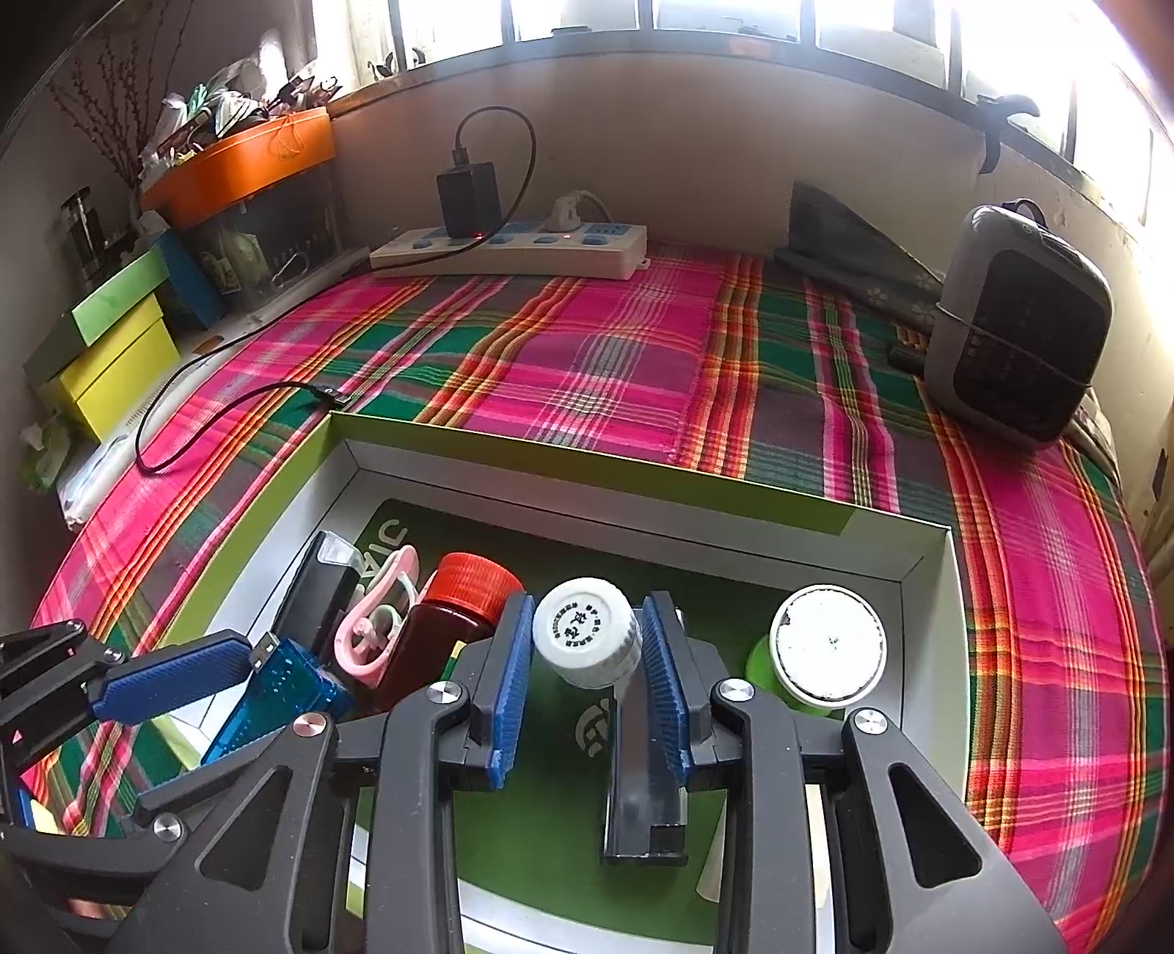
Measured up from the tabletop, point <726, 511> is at 2.5 cm.
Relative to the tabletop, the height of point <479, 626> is 2.8 cm.
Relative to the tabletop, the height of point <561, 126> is 11.8 cm.
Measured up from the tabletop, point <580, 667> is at 2.7 cm.
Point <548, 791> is 0.0 cm above the tabletop.
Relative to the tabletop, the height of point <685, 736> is 5.3 cm.
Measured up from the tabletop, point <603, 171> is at 6.8 cm.
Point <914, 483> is 0.0 cm above the tabletop.
